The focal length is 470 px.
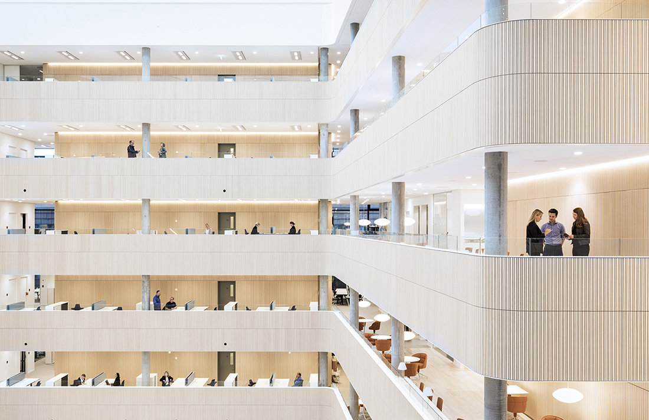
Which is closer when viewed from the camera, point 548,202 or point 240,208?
point 548,202

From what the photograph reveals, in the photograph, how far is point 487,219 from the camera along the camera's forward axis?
7871 mm

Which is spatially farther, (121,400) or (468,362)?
(121,400)

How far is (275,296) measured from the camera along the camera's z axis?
23.8m

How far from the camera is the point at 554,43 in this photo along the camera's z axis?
7062 mm

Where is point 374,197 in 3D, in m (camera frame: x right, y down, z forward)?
(2.57, -0.62, 23.98)

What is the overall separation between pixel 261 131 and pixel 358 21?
759 centimetres

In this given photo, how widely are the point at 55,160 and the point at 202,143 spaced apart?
21.8 feet

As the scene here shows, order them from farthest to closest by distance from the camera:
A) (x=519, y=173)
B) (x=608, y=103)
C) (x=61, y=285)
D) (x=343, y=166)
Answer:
(x=61, y=285)
(x=343, y=166)
(x=519, y=173)
(x=608, y=103)

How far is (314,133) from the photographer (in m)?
23.9

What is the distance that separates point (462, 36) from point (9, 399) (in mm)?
23311

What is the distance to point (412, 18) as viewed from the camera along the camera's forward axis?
34.6 feet

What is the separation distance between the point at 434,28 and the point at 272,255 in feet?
42.3

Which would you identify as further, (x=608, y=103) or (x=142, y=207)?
(x=142, y=207)

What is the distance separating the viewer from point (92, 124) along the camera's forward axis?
21.7 m

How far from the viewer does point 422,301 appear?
9703 millimetres

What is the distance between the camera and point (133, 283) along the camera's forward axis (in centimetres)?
2361

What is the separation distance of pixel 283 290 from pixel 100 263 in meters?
8.65

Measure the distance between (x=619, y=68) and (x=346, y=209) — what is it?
107ft

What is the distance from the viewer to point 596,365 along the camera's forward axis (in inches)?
276

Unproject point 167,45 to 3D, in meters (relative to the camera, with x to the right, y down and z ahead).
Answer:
(-7.02, -7.36, 20.84)

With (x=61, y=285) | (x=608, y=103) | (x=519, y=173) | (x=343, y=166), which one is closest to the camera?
(x=608, y=103)

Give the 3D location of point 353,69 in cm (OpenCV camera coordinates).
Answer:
(103, -504, 1672)
